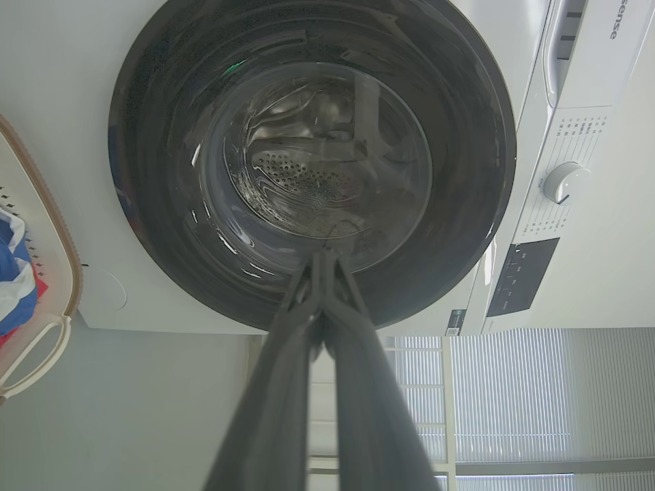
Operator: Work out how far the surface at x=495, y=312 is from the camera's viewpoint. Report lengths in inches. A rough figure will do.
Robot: ~23 in.
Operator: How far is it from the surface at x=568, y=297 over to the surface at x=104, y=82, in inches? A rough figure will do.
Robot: ~31 in.
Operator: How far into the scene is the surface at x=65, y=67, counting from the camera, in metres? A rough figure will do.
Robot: ~0.38 m.
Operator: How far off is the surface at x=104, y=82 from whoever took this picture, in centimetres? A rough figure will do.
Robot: ~39 cm.
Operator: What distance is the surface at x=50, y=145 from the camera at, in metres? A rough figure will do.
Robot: ~0.44 m.
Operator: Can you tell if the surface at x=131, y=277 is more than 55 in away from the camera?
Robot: No.
